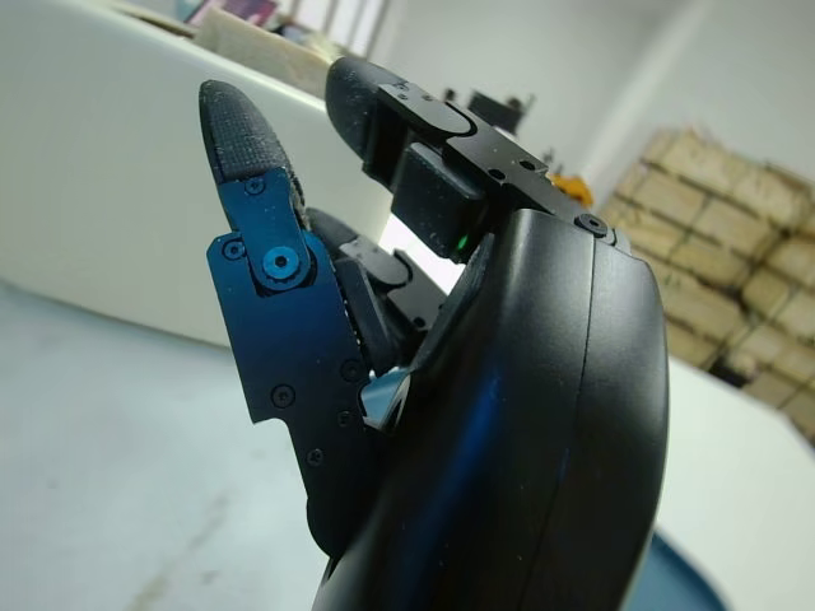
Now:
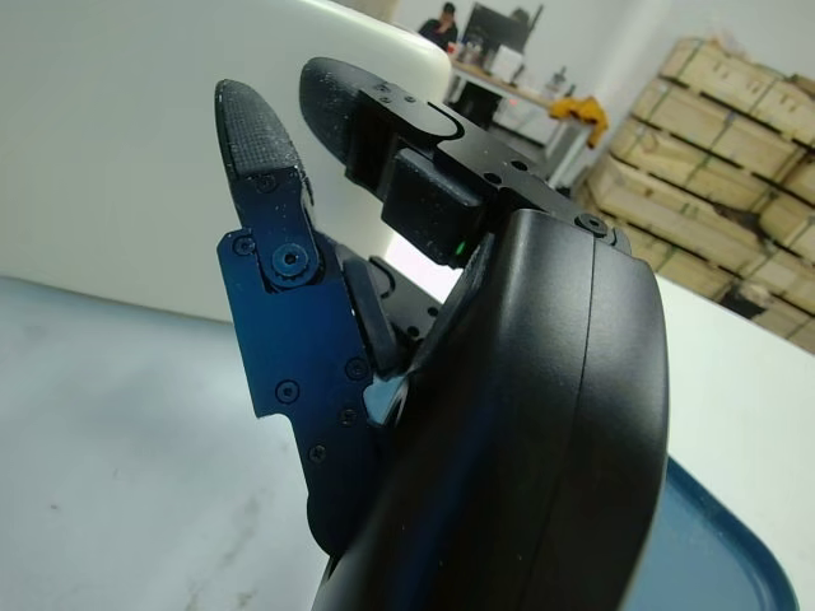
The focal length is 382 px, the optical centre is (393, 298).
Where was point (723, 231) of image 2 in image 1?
[707, 302]
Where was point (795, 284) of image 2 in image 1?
[781, 354]
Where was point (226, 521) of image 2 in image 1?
[196, 511]
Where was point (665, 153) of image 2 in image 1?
[647, 228]
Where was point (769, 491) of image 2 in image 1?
[722, 538]
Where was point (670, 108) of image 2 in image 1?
[651, 189]
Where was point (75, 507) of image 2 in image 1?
[66, 485]
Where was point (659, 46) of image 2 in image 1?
[638, 134]
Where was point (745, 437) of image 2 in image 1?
[700, 486]
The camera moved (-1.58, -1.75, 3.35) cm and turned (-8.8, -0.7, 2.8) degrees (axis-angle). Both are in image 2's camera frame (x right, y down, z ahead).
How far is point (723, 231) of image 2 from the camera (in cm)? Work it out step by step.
In image 1: (707, 302)
Lens distortion: small
Corrected for the turn = (707, 302) rotated by (8.8, 0.7, -2.8) degrees = (718, 227)
Shift in x = 718 - 723 = -5 px, too small to triangulate
Depth: about 251.8 cm
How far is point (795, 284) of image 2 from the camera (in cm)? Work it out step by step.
In image 1: (781, 354)
Lens distortion: too large to triangulate
Depth: about 252.7 cm
